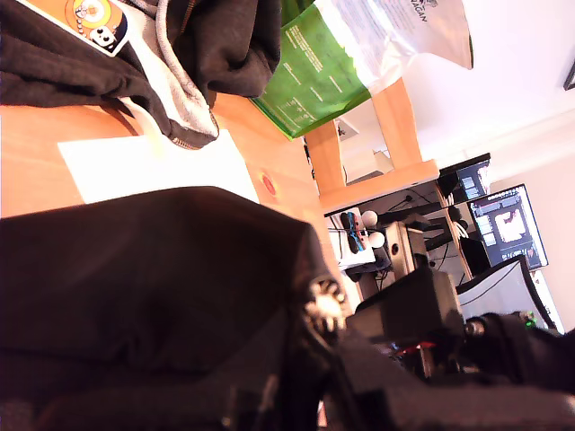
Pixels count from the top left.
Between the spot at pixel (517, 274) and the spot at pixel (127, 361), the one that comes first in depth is the spot at pixel (127, 361).
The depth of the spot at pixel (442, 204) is 289 centimeters.
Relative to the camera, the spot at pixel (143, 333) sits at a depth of 18 centimeters.
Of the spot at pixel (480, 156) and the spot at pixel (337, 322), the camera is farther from the spot at pixel (480, 156).
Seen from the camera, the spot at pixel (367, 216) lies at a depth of 214 centimeters.
